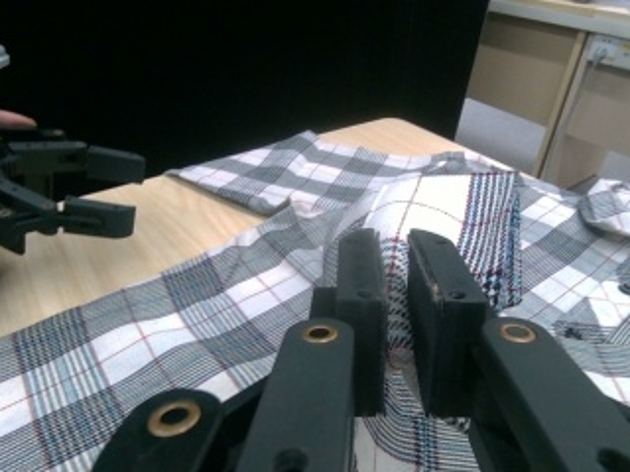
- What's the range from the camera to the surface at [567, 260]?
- It's roughly 0.355 m from the lens.
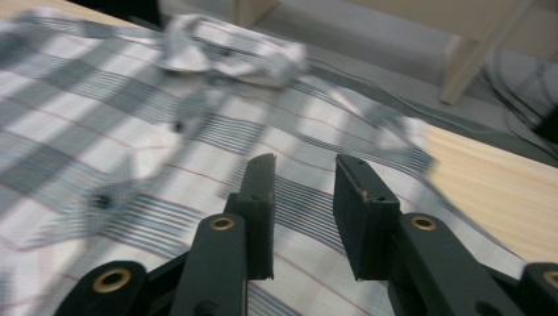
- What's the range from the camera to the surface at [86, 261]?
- It's roughly 0.168 m from the lens.
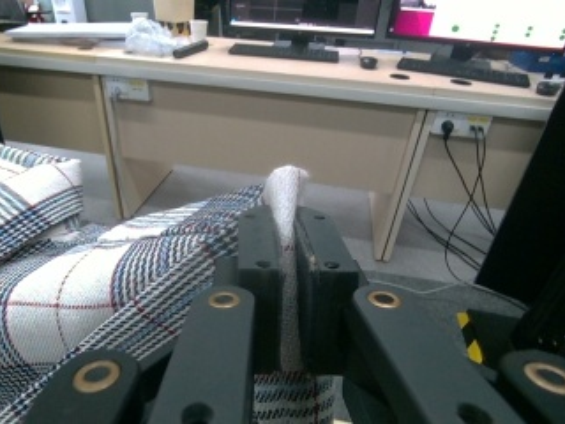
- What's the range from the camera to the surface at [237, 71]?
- It's roughly 1.341 m from the lens.
